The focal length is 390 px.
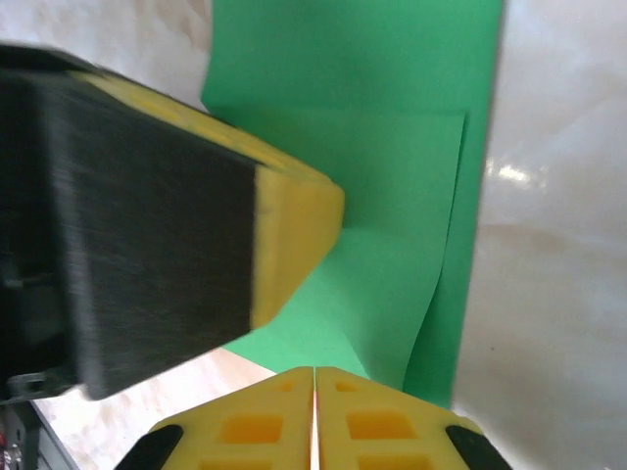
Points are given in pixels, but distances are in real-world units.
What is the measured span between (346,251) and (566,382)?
0.198ft

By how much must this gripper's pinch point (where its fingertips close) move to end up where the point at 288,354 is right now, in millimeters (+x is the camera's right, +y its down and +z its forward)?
(-9, 3, 36)

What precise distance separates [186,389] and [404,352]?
10.7cm

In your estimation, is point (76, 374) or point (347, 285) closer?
point (76, 374)

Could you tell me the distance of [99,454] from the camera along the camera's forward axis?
225 millimetres

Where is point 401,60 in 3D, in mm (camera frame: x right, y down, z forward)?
(22, -44, 95)

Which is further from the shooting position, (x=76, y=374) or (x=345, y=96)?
(x=345, y=96)

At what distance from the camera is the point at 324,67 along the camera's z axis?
0.11 m

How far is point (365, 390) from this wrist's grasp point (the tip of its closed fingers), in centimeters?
2.0

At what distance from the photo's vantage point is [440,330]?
0.320ft

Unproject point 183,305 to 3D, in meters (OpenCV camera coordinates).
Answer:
(-0.024, 0.012, 0.071)

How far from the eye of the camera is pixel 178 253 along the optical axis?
67 millimetres

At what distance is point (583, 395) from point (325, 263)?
69 mm

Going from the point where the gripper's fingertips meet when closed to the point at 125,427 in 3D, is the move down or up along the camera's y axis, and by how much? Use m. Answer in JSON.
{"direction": "down", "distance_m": 0.064}

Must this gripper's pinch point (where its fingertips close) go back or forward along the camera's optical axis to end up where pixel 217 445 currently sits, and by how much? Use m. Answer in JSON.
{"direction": "back", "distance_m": 0.034}

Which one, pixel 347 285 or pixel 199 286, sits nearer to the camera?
pixel 199 286

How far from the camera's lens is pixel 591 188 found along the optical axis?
0.250 ft

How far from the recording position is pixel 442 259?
0.10 m

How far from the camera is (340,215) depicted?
10.7 centimetres

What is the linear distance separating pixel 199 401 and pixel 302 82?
0.434ft

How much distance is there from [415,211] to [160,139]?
0.06 metres

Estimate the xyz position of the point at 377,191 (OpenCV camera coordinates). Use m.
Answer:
(0.017, -0.013, 0.103)

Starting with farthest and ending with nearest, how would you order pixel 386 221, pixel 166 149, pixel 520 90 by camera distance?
pixel 386 221
pixel 520 90
pixel 166 149

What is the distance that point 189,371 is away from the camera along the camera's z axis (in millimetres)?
163

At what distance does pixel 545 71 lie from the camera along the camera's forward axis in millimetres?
78

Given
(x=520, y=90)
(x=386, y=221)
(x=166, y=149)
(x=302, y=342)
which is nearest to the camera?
(x=166, y=149)

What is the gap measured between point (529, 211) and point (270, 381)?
2.61 inches
